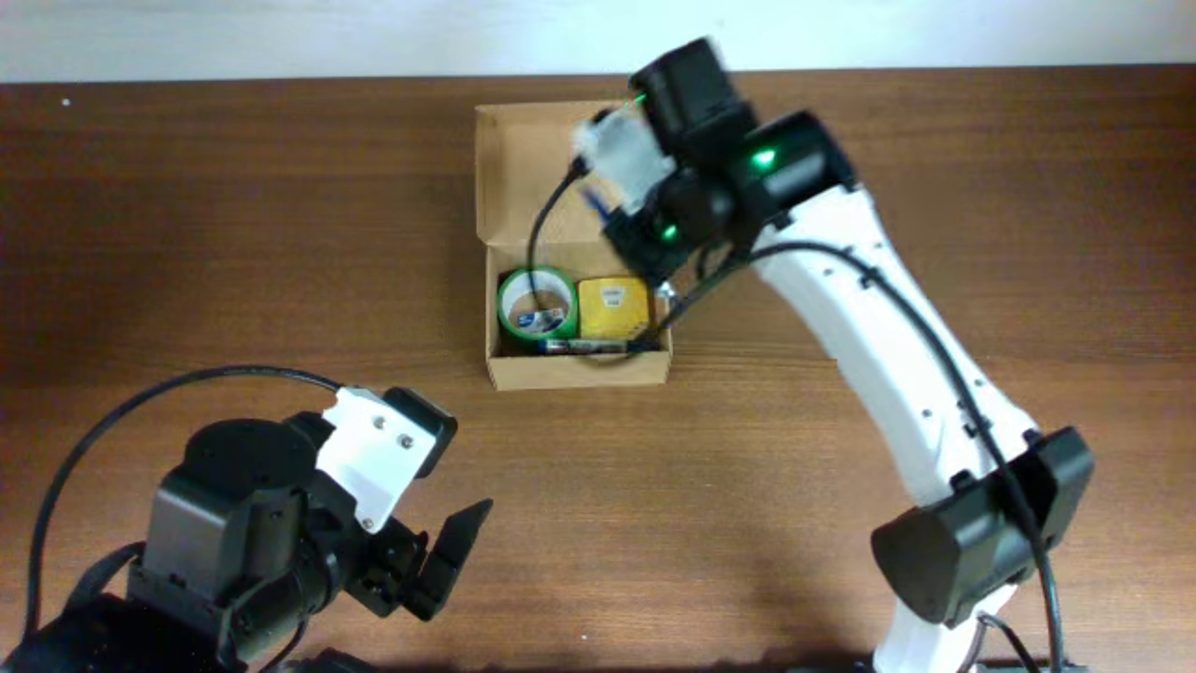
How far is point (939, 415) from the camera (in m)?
0.453
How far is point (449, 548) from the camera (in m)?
0.510
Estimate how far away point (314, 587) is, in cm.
45.2
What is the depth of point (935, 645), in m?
0.574
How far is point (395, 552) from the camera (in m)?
0.492
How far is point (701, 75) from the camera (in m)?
0.551
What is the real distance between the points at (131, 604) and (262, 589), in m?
0.057
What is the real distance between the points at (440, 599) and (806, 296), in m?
0.285
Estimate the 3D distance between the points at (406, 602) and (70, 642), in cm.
20.1
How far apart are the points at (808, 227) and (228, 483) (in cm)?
32.8
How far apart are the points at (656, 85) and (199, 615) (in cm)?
40.9
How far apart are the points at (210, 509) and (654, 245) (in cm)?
39.9
